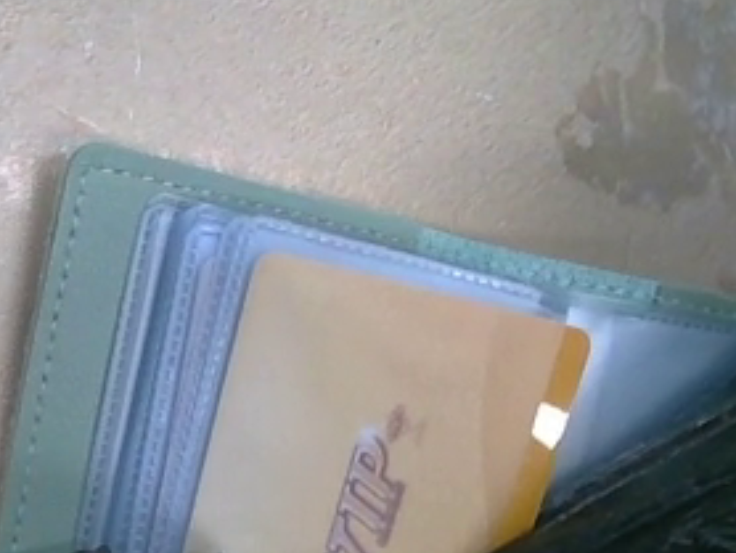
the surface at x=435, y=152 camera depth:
18.1 centimetres.
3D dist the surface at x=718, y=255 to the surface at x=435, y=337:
8.2 centimetres.
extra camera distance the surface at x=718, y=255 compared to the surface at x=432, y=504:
5.6 centimetres.
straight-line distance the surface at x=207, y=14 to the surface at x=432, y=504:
8.2 centimetres.
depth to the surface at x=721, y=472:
14.8 centimetres.
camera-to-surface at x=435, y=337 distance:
16.2 centimetres.
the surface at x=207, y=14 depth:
15.9 centimetres.
